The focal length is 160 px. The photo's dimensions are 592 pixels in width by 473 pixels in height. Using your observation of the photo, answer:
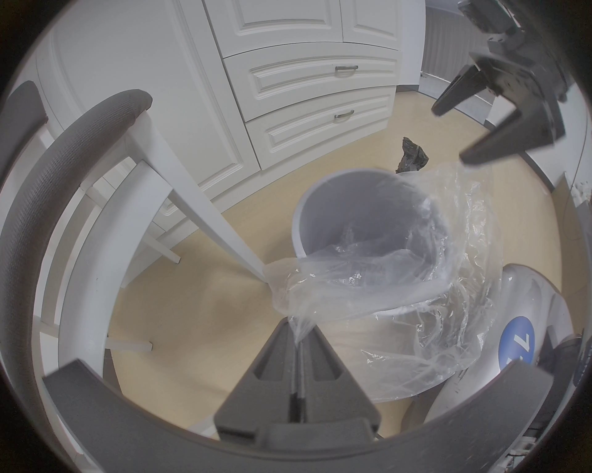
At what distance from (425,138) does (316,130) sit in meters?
0.73

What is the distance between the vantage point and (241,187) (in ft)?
1.79

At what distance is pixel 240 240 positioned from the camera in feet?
0.81

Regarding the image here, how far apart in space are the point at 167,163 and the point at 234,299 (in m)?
0.39

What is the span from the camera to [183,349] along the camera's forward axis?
13.72 inches

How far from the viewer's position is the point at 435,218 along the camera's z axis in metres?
0.18

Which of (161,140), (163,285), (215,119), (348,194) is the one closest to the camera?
(161,140)

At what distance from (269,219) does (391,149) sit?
0.67 metres

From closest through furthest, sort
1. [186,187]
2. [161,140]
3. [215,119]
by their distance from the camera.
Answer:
[161,140], [186,187], [215,119]

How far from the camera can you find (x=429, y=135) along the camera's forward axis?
2.288 feet

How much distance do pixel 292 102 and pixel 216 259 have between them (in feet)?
1.81

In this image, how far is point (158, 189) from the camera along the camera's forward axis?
10.6 centimetres

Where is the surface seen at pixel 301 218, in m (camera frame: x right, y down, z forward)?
(0.008, -0.026, 0.221)

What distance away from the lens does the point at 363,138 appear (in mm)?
705

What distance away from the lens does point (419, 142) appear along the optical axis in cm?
66.3

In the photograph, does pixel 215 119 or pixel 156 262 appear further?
pixel 156 262

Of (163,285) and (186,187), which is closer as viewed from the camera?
(186,187)

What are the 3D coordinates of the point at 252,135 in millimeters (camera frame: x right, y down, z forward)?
(-132, -308, 421)

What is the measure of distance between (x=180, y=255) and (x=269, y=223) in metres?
0.36

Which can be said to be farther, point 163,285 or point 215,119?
point 163,285

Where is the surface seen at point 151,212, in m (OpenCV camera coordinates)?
(-0.119, -0.020, 0.103)

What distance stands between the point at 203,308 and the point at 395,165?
883mm

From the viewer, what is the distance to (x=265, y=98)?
354 millimetres
